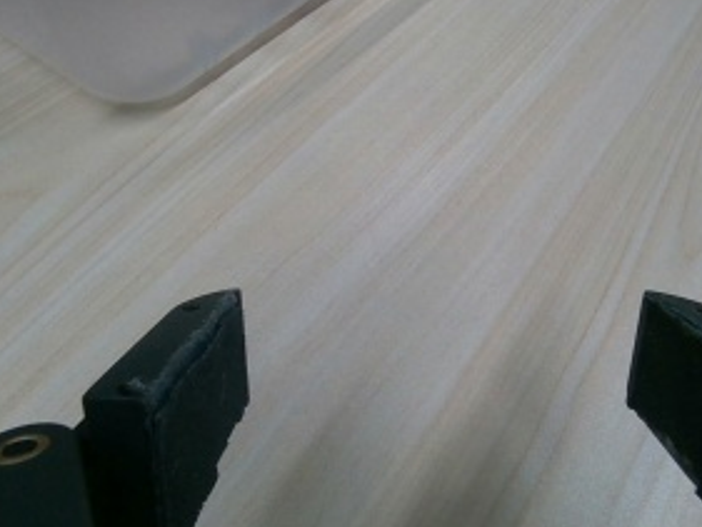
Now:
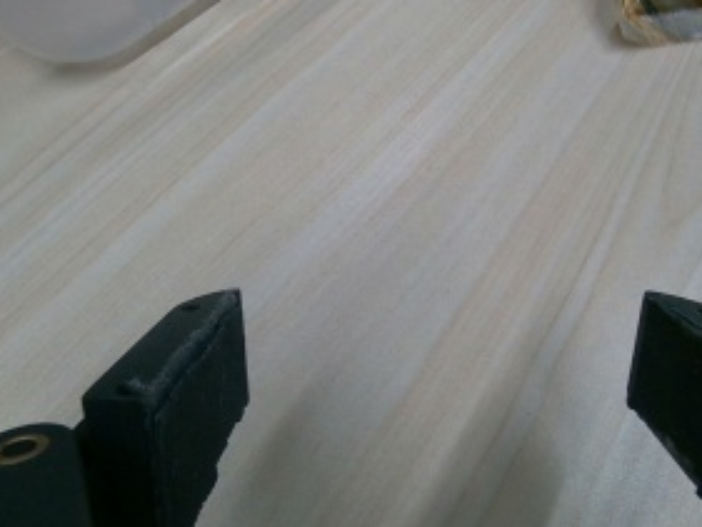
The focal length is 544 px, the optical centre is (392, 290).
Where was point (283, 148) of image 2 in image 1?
[323, 183]
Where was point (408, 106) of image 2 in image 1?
[438, 144]
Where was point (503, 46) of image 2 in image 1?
[527, 88]
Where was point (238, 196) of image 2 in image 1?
[282, 226]
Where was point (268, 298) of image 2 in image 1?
[311, 322]
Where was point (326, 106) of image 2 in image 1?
[362, 143]
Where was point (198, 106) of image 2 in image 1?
[245, 143]
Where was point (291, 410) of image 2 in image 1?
[332, 427]
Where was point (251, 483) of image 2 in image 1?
[296, 494]
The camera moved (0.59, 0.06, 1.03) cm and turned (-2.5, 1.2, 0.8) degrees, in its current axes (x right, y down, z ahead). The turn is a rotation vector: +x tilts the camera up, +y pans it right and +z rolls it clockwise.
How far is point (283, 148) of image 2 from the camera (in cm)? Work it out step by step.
Match in image 1: (323, 183)
Lens distortion: small
With the camera's turn undone = (323, 183) rotated by (2.5, -1.2, -0.8) degrees = (309, 159)
Shift in x = 309 - 283 = 26 px
Pixels from centre = 309 - 392 = -83 px
Depth = (focal length * move right - pixels from centre * move ahead) / shift = (544 * 0.59 - (-83) * 1.03) / 26 = (320.96 - (-85.49)) / 26 = 406.45 / 26 = 15.6 cm
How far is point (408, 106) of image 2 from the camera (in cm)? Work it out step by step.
Match in image 1: (438, 144)
Lens distortion: small
With the camera's turn undone = (438, 144) rotated by (2.5, -1.2, -0.8) degrees = (425, 118)
Shift in x = 425 - 408 = 17 px
Pixels from centre = 425 - 392 = 33 px
Depth = (focal length * move right - pixels from centre * move ahead) / shift = (544 * 0.59 - 33 * 1.03) / 17 = (320.96 - 33.99) / 17 = 286.97 / 17 = 16.9 cm
